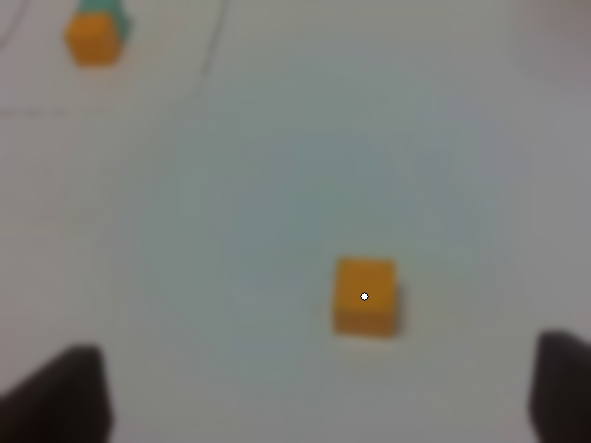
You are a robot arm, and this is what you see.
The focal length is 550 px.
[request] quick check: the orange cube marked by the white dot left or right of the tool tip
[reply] right
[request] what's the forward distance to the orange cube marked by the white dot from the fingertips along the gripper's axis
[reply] around 0.220 m
